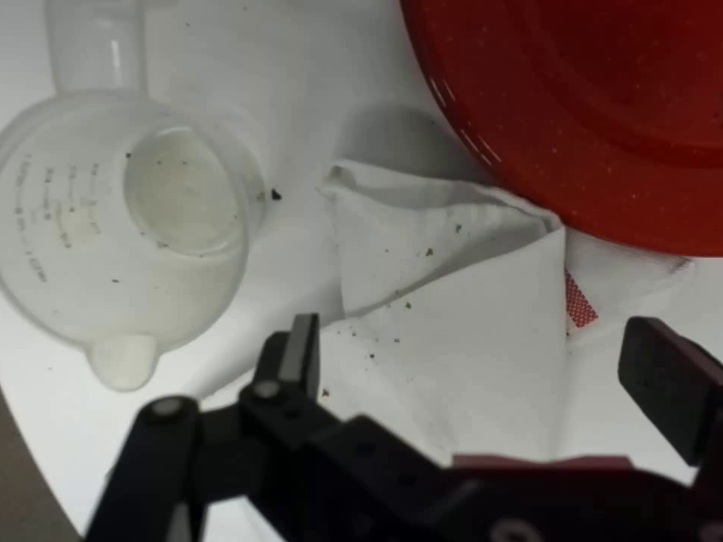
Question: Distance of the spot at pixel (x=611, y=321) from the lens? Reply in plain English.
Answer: The depth of the spot at pixel (x=611, y=321) is 25.5 centimeters.

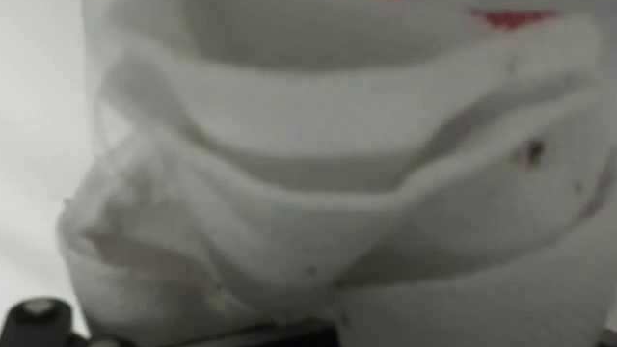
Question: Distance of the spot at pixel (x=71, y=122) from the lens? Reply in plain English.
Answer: The depth of the spot at pixel (x=71, y=122) is 17.9 centimeters.

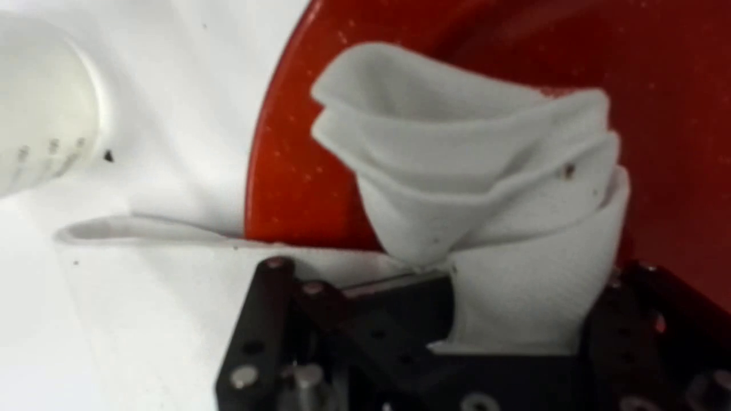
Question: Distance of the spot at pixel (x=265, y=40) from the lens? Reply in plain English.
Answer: The depth of the spot at pixel (x=265, y=40) is 16.1 centimeters.

